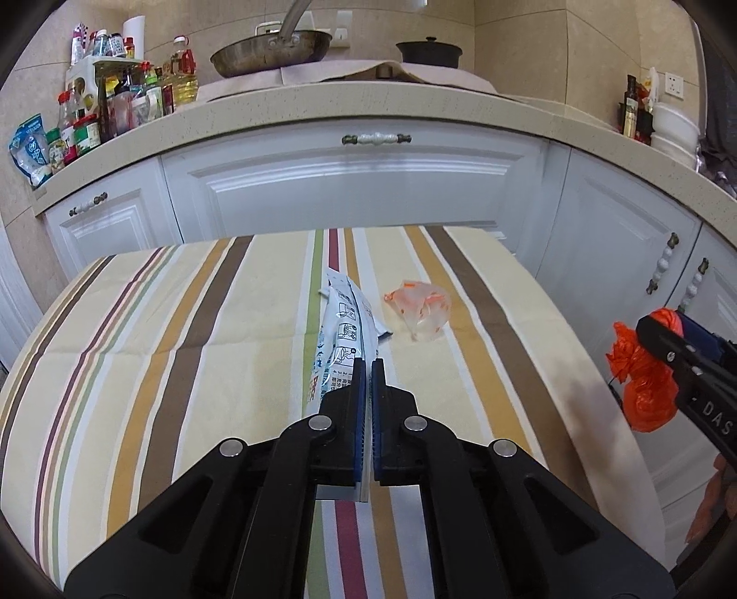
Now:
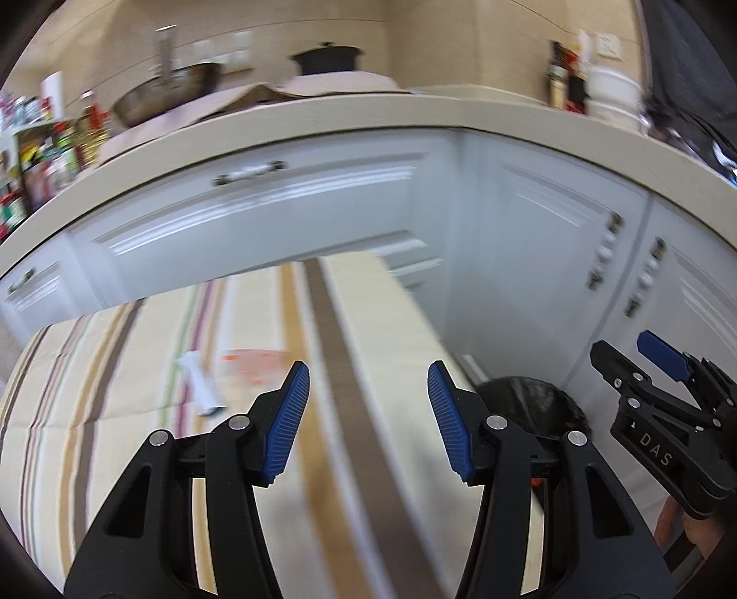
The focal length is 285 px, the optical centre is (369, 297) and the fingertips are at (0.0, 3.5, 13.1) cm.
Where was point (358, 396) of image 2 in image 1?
[512, 333]
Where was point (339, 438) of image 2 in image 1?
[502, 364]
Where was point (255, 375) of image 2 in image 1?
[420, 309]
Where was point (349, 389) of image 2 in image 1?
[503, 327]
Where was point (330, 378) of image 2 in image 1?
[480, 318]
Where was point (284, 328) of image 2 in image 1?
[428, 275]
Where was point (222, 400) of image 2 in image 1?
[388, 327]
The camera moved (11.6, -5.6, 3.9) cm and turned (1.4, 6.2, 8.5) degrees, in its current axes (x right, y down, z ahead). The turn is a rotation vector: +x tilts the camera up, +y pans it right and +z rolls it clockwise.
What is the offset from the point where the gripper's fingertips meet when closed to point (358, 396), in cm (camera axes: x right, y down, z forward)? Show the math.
Match in image 1: (512, 333)
Lens distortion: too large to triangulate
Estimated depth ≈ 21.3 cm
Right of the camera ≈ -0.9 cm
Down from the camera ≈ 7.7 cm
From the fingertips = (right, down, depth) − fingertips = (-0.9, 7.7, 21.3) − (0.0, 3.5, 13.1) = (-0.9, 4.2, 8.2) cm
Would closing now pinch that exact spot? no
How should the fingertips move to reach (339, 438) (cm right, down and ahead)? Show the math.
Match in image 1: (502, 364)
Lens distortion: too large to triangulate
Estimated depth ≈ 18.5 cm
Right of the camera ≈ -2.2 cm
Down from the camera ≈ 10.0 cm
From the fingertips = (right, down, depth) − fingertips = (-2.2, 10.0, 18.5) − (0.0, 3.5, 13.1) = (-2.2, 6.5, 5.4) cm
Would closing now pinch that exact spot? no
